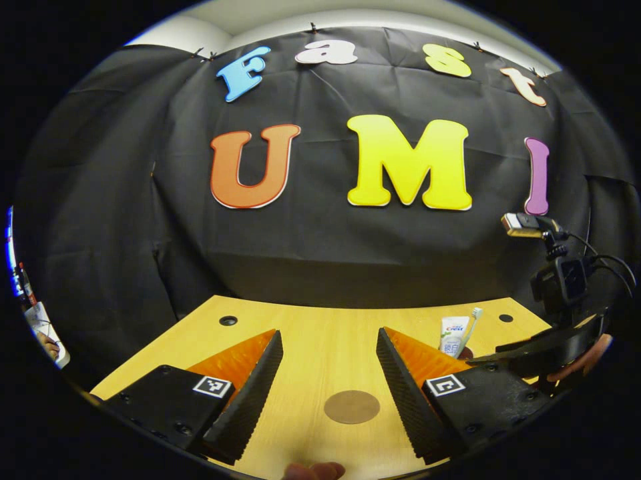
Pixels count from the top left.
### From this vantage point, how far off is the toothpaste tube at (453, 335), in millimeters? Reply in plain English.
From the lens, the toothpaste tube at (453, 335) is about 225 millimeters away.

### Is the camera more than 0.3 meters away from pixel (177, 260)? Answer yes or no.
yes

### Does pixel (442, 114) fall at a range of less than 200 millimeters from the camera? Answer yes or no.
no

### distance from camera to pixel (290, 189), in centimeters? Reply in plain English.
Pixel (290, 189) lies at roughly 55.2 centimeters from the camera.

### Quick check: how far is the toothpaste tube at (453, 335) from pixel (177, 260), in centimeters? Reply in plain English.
The distance from the toothpaste tube at (453, 335) to pixel (177, 260) is 79.5 centimeters.

